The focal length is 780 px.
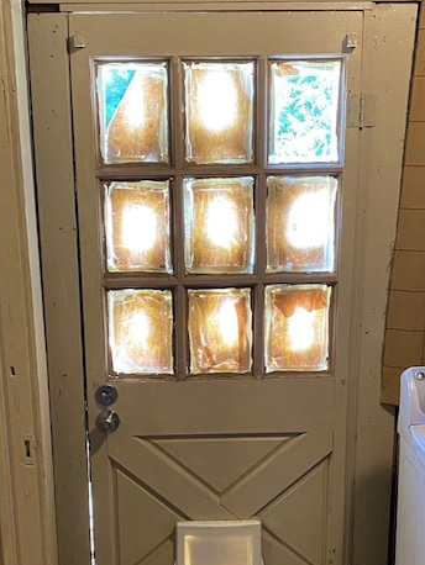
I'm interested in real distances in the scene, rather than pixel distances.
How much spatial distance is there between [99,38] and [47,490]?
4.12 feet

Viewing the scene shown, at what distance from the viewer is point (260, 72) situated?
7.18 ft

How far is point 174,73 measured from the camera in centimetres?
218

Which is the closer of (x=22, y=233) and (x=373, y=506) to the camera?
(x=22, y=233)

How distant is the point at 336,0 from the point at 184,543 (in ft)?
5.40

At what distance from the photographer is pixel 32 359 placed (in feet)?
6.73

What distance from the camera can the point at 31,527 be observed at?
2113 mm

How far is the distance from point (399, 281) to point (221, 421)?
672 mm

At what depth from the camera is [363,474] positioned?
2.39 metres

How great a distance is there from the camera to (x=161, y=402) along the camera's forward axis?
233cm

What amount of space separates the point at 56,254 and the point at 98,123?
15.1 inches

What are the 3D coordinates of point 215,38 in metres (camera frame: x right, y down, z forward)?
(0.01, -0.65, 2.16)

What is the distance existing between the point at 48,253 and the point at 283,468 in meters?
0.97

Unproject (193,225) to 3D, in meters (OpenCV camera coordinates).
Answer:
(-0.06, -0.16, 2.26)

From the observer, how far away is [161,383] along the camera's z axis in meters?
2.32

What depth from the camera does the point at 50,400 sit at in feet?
7.52

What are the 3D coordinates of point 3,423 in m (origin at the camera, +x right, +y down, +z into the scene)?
(-0.56, 0.38, 2.05)

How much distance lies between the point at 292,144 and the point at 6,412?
1085 mm

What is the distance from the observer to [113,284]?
89.2 inches
